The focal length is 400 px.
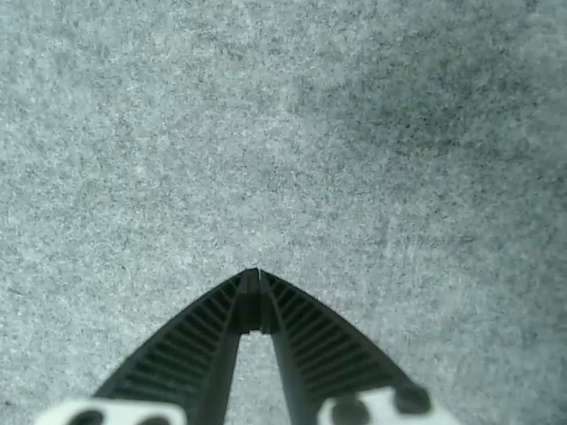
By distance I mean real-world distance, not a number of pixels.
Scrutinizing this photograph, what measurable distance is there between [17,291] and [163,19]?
18.4 centimetres

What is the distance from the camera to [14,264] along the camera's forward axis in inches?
9.59

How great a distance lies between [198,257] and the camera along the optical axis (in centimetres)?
23.0

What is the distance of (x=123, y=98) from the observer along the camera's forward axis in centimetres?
21.8

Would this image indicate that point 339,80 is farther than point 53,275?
No

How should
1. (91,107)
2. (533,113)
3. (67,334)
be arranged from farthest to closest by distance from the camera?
(67,334), (91,107), (533,113)

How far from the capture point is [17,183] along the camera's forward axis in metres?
0.234

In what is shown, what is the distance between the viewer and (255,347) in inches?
9.29

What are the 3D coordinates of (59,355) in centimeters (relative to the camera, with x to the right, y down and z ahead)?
(-13.9, 8.9, 25.2)

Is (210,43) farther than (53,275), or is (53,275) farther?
(53,275)

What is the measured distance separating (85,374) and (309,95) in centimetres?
21.7

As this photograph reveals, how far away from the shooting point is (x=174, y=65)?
8.34 inches

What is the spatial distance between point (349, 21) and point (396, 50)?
1.06 inches

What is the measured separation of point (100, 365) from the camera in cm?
25.0

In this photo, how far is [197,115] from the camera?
8.45 inches

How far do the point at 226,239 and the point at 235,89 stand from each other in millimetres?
82

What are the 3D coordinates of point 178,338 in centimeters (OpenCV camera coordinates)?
(-2.5, 3.1, 9.8)

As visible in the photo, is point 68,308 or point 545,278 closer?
point 545,278

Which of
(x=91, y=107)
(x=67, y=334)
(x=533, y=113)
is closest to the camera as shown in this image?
(x=533, y=113)

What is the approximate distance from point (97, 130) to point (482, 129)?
20.4 cm

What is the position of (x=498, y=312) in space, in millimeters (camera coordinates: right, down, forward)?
(116, 54, 216)

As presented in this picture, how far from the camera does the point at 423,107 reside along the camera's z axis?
199mm

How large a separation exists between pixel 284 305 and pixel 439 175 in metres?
0.130
